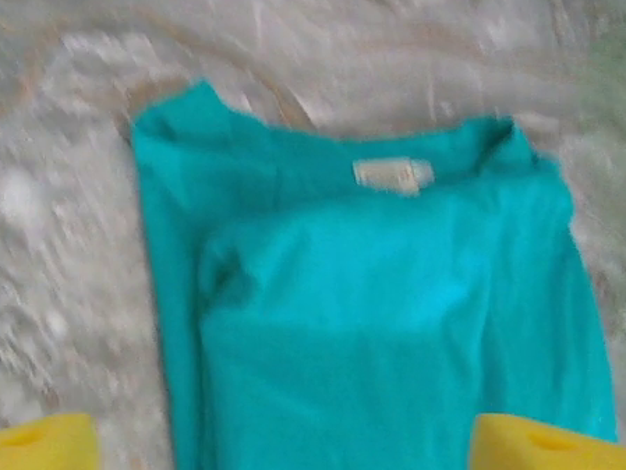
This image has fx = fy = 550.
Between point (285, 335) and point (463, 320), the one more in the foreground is point (285, 335).
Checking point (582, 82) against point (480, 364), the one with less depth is point (480, 364).
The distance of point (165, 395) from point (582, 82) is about 13.4 inches.
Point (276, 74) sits 10.0 inches from the camera.
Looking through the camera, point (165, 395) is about 8.3 inches away.
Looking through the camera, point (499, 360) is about 10.3 inches away.
